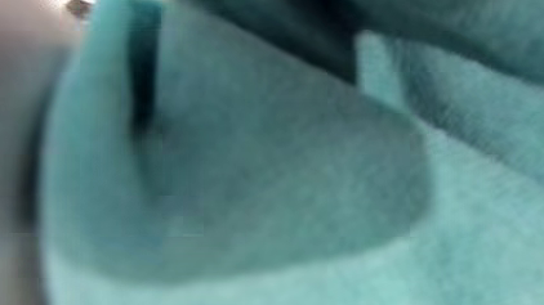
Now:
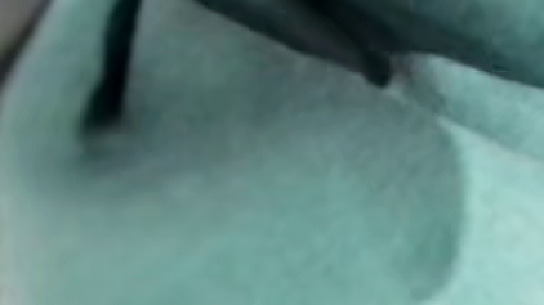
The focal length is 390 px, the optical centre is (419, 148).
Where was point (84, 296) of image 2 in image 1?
out of view
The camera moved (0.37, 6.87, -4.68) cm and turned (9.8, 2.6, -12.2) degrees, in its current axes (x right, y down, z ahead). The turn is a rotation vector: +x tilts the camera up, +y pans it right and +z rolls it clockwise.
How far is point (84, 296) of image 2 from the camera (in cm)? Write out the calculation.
Match in image 1: out of view, so can't triangulate
Estimated depth ≈ 4.8 cm
